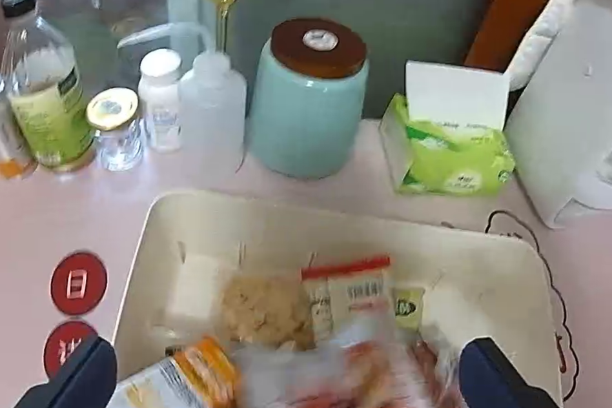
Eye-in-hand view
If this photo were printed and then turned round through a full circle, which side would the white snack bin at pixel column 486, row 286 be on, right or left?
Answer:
Right.
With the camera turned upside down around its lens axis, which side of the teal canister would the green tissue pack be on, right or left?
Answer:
Left.
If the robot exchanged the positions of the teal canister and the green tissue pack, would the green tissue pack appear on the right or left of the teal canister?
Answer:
Left.
